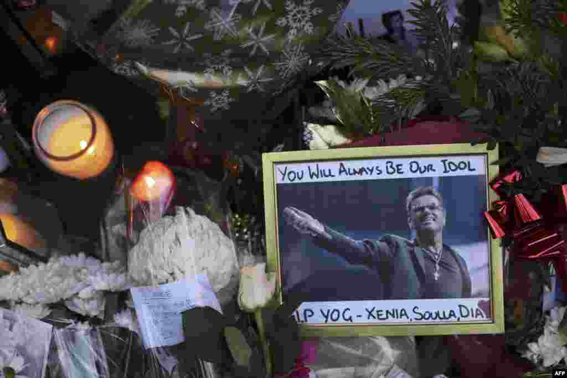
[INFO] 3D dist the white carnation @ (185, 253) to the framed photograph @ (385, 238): 0.230 m
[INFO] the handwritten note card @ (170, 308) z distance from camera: 0.939 m
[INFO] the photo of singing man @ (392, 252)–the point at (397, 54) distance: 0.223 m
